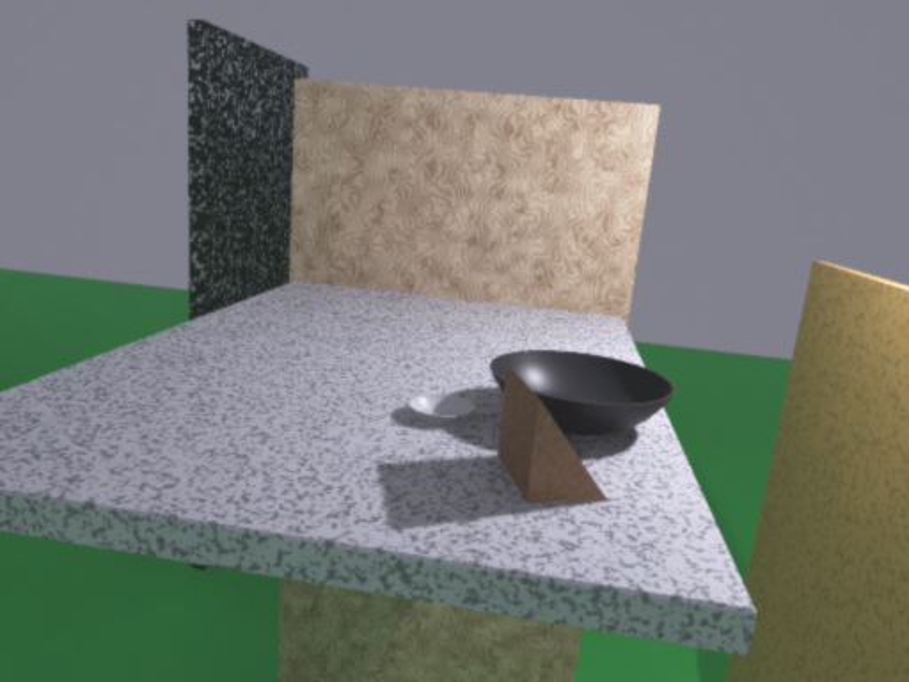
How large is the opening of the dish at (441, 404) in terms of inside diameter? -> 5.8 cm
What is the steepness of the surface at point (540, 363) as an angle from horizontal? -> 58 deg
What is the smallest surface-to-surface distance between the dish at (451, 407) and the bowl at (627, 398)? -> 2.8 cm
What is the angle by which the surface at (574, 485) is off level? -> 90 deg
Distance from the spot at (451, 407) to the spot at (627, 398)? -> 17.6 cm
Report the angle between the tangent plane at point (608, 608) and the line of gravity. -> 0 deg
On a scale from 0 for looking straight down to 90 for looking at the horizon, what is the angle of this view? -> 76 deg
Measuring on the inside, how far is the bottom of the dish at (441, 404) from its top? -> 1.0 cm
